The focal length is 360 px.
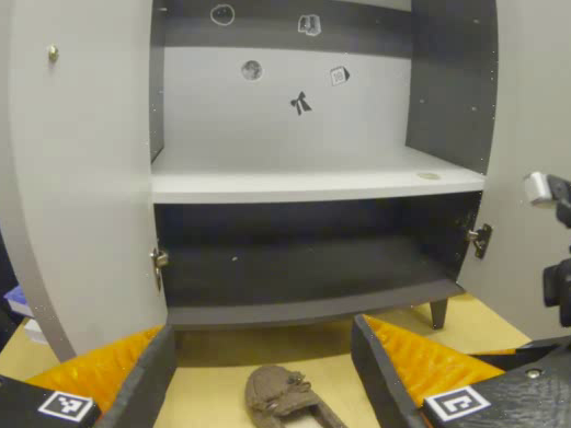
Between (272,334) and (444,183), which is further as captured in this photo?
(272,334)

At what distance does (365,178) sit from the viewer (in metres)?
0.38

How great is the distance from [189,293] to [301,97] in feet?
1.21

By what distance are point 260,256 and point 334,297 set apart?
15.1cm

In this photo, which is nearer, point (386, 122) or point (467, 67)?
point (467, 67)

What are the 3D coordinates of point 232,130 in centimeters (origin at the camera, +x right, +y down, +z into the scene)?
(-7.9, -14.2, 50.8)

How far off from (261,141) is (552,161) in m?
0.41

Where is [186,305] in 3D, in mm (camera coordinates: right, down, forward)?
(-126, 143, 438)

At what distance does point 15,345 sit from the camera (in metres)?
0.40

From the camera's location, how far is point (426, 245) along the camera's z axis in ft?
1.85

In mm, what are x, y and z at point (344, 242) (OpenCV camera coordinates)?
(103, 59, 608)

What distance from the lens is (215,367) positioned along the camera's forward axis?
465 millimetres

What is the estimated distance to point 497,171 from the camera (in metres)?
0.37

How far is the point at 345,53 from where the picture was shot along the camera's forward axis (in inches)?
19.38

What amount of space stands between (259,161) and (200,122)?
0.13 m

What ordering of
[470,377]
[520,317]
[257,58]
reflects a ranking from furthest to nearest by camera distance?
[257,58]
[520,317]
[470,377]

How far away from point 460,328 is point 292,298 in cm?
31.5

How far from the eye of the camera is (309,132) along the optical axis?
0.53 metres

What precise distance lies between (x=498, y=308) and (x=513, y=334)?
0.21 meters

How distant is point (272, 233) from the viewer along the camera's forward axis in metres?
0.59

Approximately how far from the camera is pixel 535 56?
27.2 cm

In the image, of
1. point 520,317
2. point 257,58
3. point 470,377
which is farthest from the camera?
point 257,58

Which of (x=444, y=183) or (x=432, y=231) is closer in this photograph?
(x=444, y=183)
